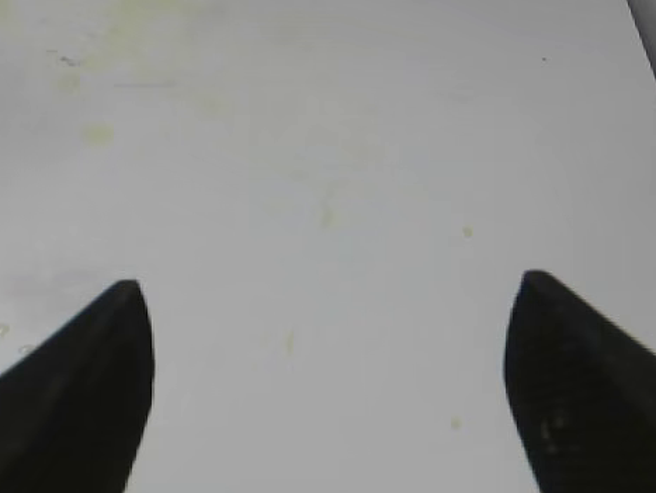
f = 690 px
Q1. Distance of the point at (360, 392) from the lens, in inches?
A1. Roughly 13 in.

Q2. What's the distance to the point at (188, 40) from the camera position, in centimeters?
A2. 44 cm or so.

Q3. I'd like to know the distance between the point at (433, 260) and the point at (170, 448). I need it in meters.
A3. 0.16 m

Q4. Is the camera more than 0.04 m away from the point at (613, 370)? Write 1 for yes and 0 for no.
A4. 1

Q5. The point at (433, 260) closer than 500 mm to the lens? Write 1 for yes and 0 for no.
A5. 1

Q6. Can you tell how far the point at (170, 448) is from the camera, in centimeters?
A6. That's 30 cm.

